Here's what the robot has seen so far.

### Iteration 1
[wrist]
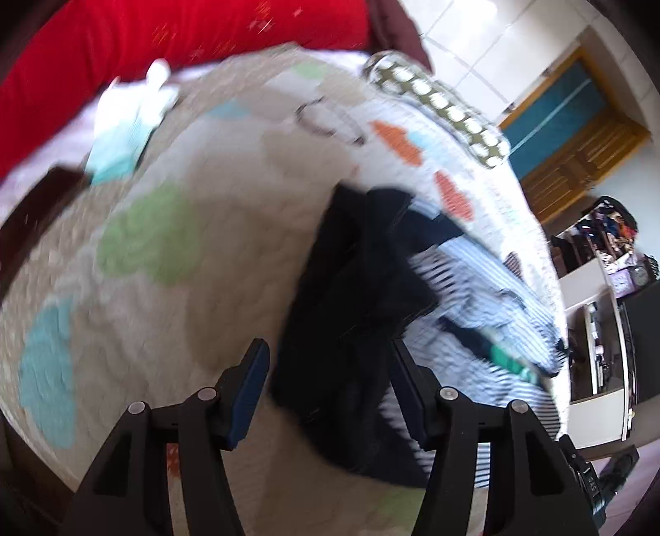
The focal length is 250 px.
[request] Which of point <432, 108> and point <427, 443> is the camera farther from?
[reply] point <432, 108>
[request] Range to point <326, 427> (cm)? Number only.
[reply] 13.0

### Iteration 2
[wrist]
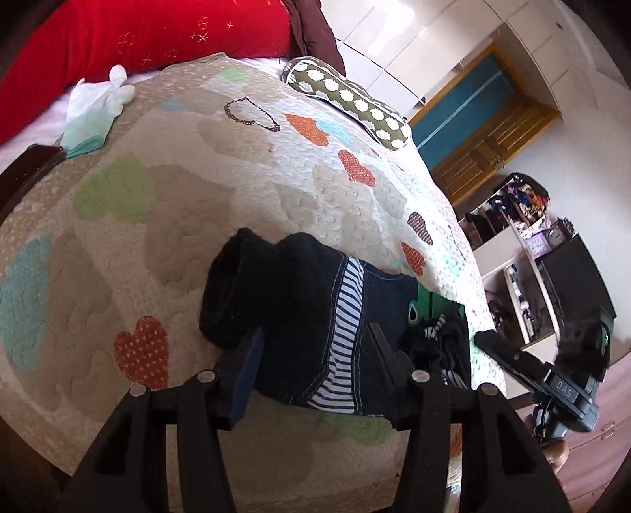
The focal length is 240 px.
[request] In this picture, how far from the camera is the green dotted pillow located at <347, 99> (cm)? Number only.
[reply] 53.6
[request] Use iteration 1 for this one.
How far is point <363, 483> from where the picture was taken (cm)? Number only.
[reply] 13.1
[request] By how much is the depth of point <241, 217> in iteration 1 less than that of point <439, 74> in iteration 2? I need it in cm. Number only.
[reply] 119.9
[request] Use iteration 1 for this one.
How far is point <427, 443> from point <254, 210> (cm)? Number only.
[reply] 18.2
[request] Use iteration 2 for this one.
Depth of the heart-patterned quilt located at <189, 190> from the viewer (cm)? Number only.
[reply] 19.6
